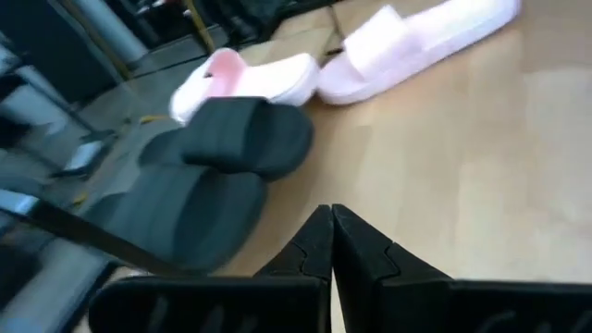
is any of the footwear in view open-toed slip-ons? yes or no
yes, it is
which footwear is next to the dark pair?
the pale pink slides
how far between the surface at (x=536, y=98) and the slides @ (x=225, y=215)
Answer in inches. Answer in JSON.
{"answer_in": 12.0}
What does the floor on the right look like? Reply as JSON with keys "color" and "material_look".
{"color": "light tan", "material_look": "wood"}
